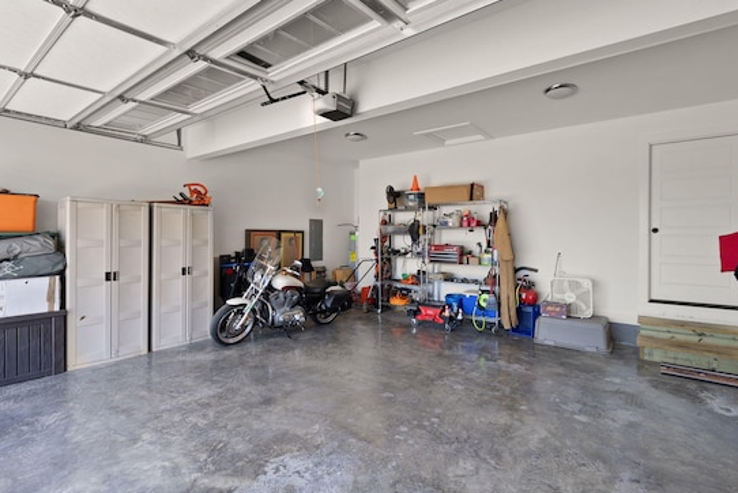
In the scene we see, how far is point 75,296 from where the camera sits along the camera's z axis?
12.7ft

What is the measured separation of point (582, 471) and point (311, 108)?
394 cm

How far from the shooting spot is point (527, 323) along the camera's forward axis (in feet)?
15.8

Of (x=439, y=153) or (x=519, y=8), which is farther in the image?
(x=439, y=153)

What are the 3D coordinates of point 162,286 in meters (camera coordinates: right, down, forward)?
(-2.51, 0.50, 4.48)

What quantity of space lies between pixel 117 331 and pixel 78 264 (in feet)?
2.74

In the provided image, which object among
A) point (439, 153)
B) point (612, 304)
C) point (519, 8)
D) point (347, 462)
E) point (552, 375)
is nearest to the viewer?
point (347, 462)

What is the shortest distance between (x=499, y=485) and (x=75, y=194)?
5.32m

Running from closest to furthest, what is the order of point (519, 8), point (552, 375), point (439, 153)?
point (519, 8) → point (552, 375) → point (439, 153)

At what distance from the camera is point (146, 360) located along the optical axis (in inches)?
161

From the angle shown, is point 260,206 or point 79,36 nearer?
point 79,36

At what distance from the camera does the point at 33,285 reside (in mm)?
3638

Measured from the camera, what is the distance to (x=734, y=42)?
266 cm

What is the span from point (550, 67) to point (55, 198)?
17.2ft

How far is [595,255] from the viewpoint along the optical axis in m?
4.63

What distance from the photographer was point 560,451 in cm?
220

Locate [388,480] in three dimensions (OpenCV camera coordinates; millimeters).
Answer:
(114, 1309, 1964)

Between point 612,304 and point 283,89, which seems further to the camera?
point 612,304

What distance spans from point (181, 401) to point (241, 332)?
1.66 meters

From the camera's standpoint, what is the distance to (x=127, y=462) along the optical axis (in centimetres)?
220

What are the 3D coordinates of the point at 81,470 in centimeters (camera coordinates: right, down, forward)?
(-168, 132, 213)

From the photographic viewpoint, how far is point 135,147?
4976 millimetres

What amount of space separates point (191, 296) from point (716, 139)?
647cm
